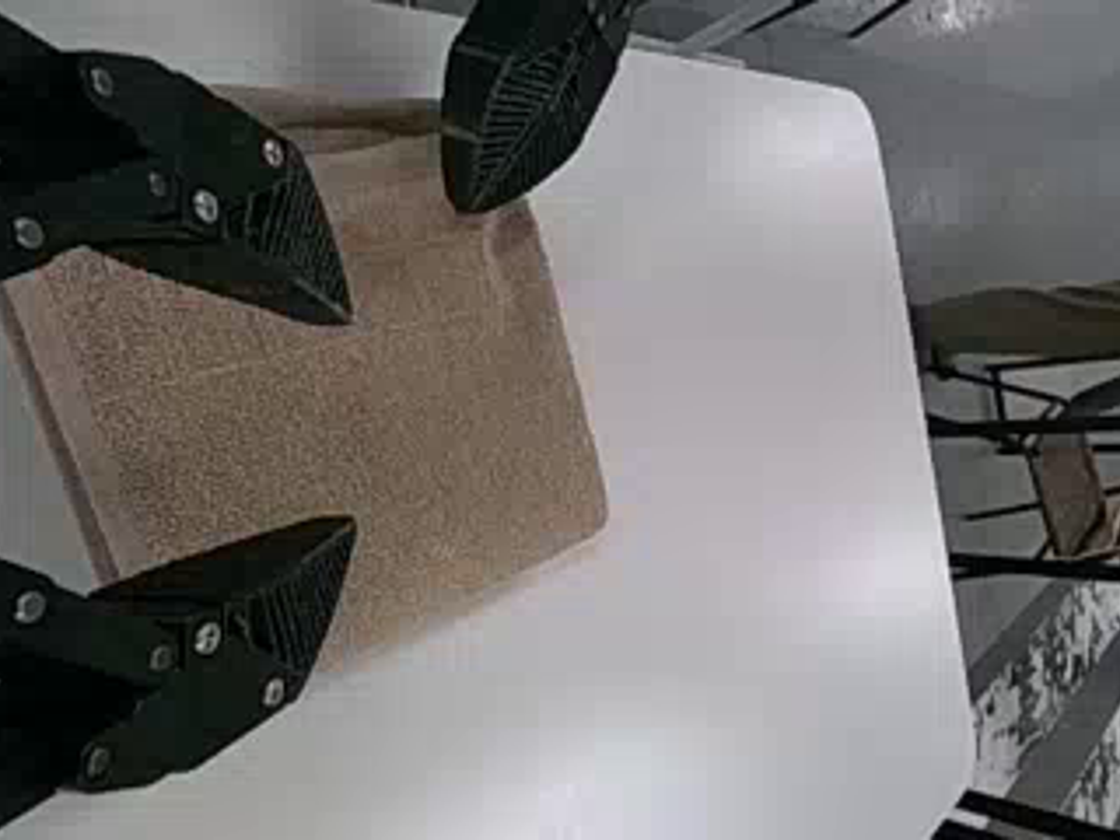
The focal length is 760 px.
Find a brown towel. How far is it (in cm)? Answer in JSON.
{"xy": [239, 421], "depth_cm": 25.4}
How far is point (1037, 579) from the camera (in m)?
2.988
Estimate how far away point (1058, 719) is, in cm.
302.0
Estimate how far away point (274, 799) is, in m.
0.273
